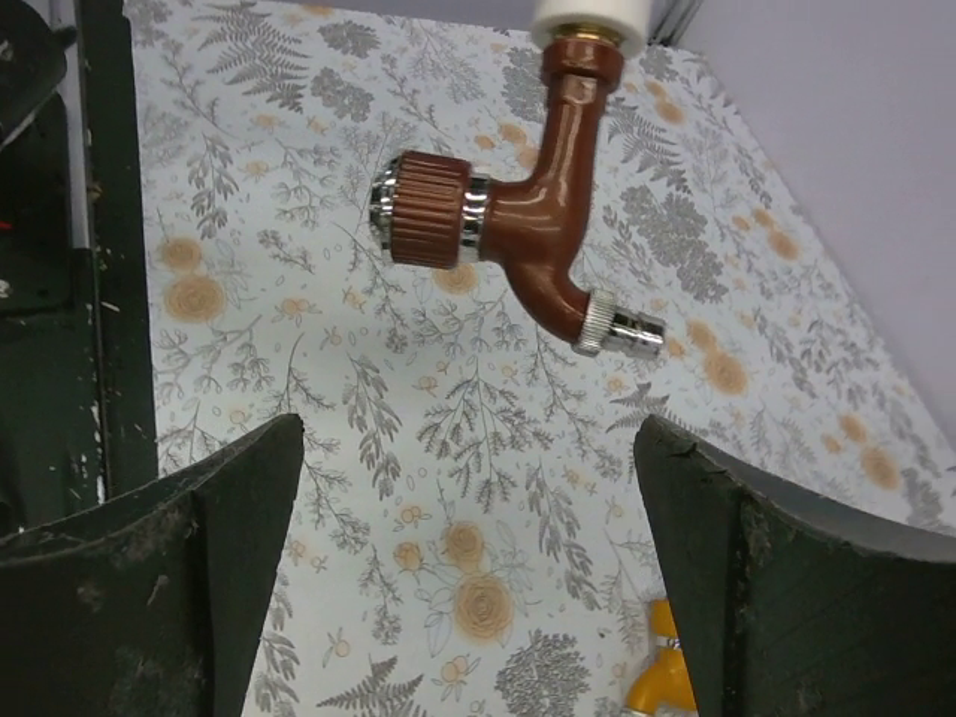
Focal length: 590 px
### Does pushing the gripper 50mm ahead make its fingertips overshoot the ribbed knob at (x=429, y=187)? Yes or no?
No.

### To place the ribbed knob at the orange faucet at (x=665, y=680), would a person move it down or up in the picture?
down

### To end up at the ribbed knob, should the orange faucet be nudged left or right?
left

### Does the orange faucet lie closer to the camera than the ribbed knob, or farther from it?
farther

